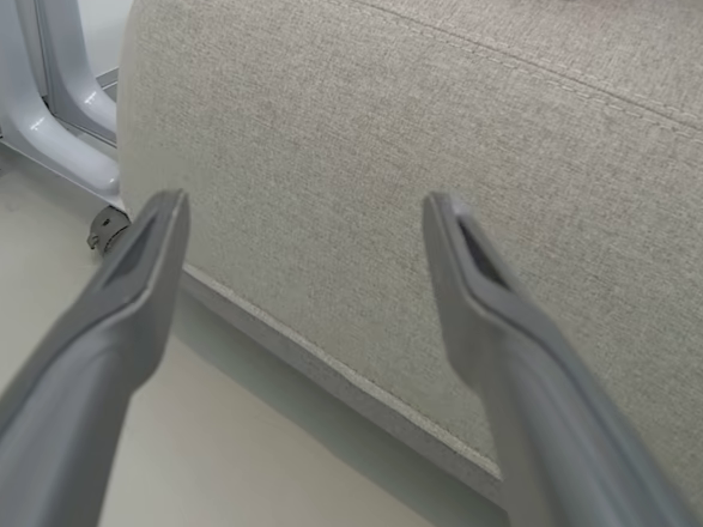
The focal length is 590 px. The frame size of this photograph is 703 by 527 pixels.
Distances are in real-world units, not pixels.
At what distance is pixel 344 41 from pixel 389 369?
0.184m

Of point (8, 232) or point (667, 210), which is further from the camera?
point (8, 232)

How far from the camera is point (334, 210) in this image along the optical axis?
302 mm

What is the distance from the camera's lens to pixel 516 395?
0.249ft

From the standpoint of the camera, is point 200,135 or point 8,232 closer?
point 200,135

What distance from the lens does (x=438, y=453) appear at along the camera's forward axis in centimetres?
38.4

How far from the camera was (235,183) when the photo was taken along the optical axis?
13.00 inches

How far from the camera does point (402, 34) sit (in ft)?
0.869

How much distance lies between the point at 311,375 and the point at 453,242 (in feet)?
1.086

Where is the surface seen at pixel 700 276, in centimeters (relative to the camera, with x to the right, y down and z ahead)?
(13.2, 0.4, 23.8)

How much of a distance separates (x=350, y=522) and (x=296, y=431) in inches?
2.89

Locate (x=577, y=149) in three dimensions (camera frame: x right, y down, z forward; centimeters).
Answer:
(9.2, -4.7, 24.4)

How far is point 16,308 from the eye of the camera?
487mm

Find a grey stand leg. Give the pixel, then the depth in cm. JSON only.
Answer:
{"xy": [4, 54], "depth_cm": 49.5}

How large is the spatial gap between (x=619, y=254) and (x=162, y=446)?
1.108 feet

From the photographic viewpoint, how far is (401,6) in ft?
0.880

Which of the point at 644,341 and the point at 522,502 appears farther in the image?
the point at 644,341

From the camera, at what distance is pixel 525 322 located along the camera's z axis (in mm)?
82
